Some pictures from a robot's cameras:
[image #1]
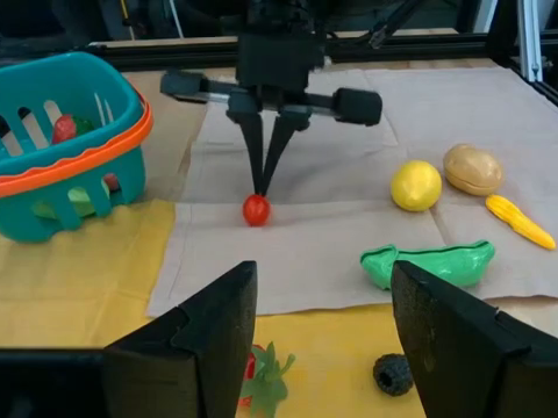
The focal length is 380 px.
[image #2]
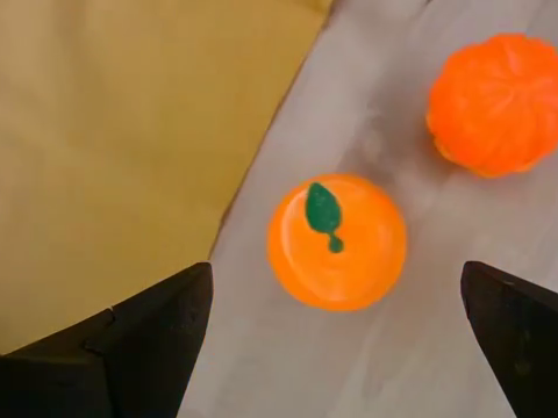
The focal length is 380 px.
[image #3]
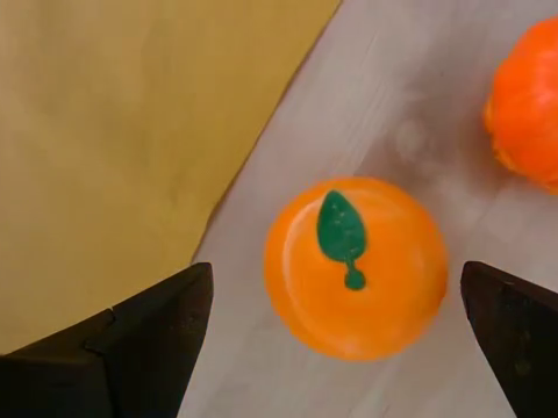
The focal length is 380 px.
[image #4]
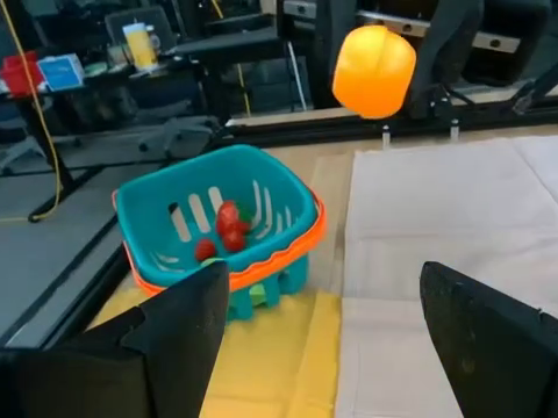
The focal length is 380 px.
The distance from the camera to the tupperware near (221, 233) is 44.7 centimetres.
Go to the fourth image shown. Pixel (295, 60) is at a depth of 92.2 centimetres.
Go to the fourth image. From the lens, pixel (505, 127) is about 58.0 centimetres away.
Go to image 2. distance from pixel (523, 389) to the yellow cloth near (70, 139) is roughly 19.9 centimetres
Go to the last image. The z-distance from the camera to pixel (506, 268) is 33.9 centimetres.
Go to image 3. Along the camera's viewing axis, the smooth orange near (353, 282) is 8.6 centimetres out.
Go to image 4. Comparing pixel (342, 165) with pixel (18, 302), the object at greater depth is pixel (18, 302).
